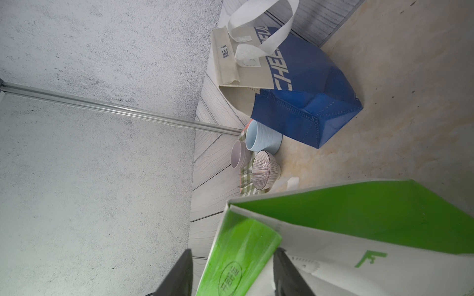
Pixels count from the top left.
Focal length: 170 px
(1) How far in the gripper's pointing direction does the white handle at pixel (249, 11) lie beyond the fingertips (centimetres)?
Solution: 26.6 centimeters.
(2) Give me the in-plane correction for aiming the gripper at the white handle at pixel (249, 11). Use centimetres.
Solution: 2.1 centimeters to the right, then 16.3 centimeters up.
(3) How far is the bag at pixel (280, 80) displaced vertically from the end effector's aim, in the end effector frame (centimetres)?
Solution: 7.2 centimeters up.
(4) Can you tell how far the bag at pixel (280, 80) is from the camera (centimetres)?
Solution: 25.3 centimeters.
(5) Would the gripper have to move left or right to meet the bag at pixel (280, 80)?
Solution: Right.
